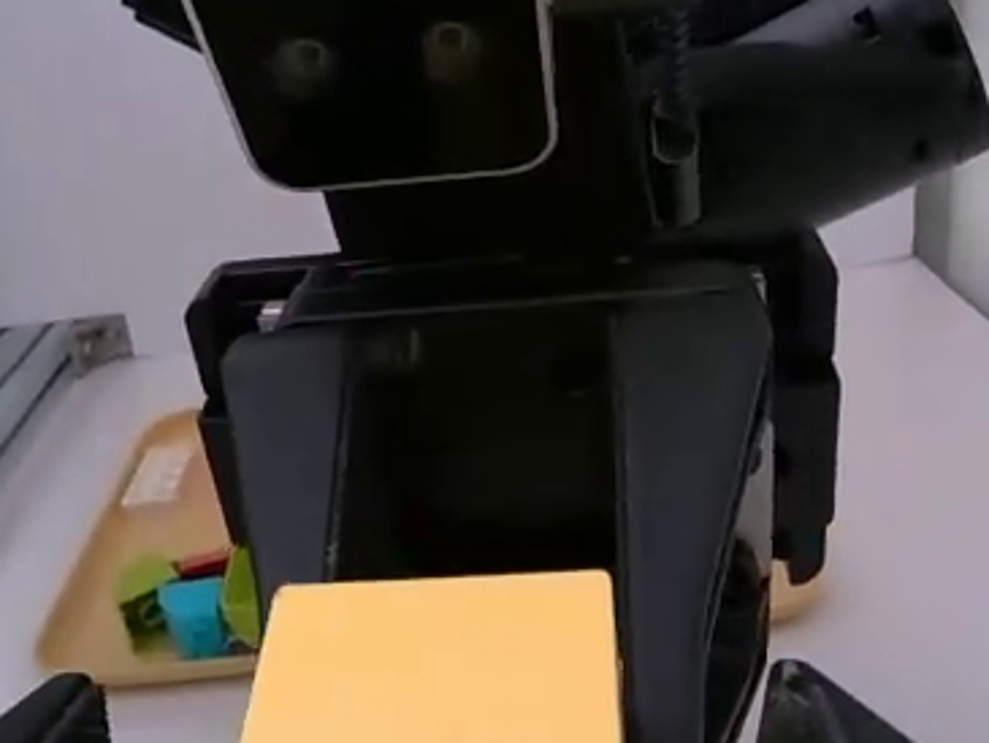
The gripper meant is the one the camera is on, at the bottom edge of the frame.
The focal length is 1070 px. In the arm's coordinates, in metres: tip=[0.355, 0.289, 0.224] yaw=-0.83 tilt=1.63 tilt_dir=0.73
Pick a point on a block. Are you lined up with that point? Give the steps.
Block: pixel (434, 676)
Spot straight below the gripper: (431, 724)
Offset right in the picture ≈ 0.001 m
Offset up in the picture ≈ -0.001 m
Picture right, in the arm's axes = (cos(yaw), sin(yaw)) = (cos(-0.83), sin(-0.83)) = (0.675, -0.738)
Picture up, in the arm's axes = (-sin(yaw), cos(yaw)) = (0.738, 0.675)
Move = offset right · picture right + offset up · picture up = 0.001 · (0.675, -0.738) + (-0.001) · (0.738, 0.675) = (0.000, -0.001) m
New position = tip + move = (0.355, 0.289) + (0.000, -0.001) = (0.355, 0.288) m
Length of the move = √(0.000² + (-0.001)²) = 0.001 m
Lined up (within 0.02 m)? 0.001 < 0.02, so yes
